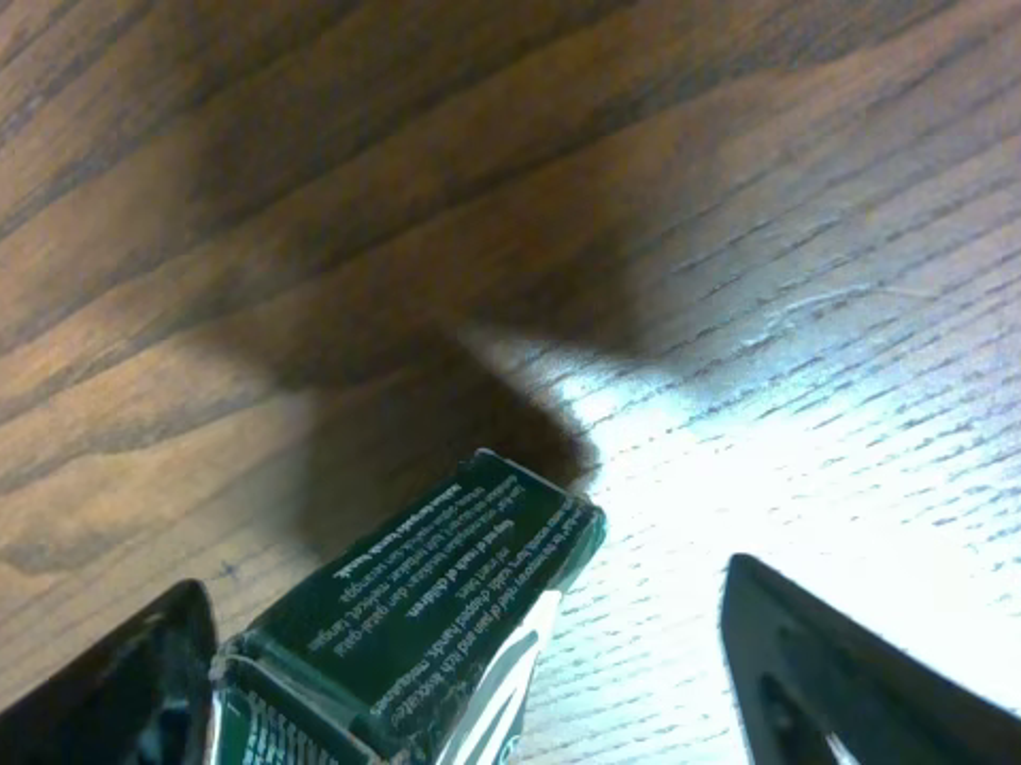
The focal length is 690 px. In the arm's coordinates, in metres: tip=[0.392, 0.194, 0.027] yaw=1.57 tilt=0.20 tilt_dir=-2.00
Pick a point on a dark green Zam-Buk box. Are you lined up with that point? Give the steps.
Dark green Zam-Buk box: at (375, 672)
Where the gripper would land: (488, 501)
Error right in the image: about -0.005 m
Error up in the image: about 0.008 m (as if seen from straight overhead; perspective puts the point's pixel below the landing spot)
Image right, in the arm's axes = (cos(yaw), sin(yaw)) = (cos(1.57), sin(1.57)) = (0.001, 1.000)
Image up, in the arm's axes = (-sin(yaw), cos(yaw)) = (-1.000, 0.001)
Move = error right * image right + error up * image up = -0.005 * (0.001, 1.000) + 0.008 * (-1.000, 0.001) = (-0.008, -0.005) m
New position = tip + move = (0.392, 0.194) + (-0.008, -0.005) = (0.384, 0.189) m
Length of the move = sqrt((-0.008)^2 + (-0.005)^2) = 0.009 m
Lined up (within 0.02 m)? 0.009 < 0.02, so yes
